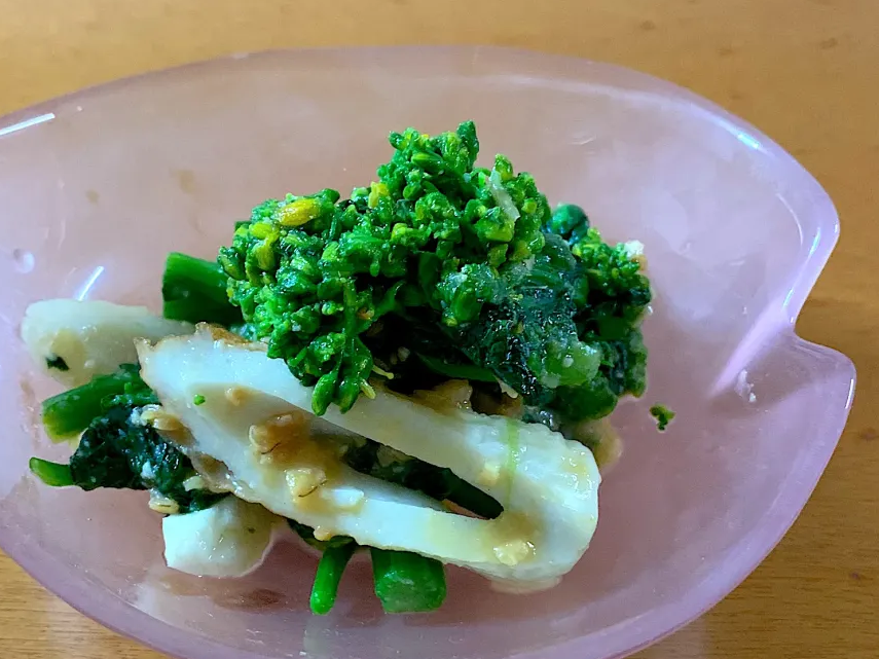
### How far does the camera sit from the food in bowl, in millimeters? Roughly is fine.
157 millimeters

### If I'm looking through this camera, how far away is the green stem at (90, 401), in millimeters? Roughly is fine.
177 millimeters

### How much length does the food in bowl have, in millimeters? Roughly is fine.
77 millimeters

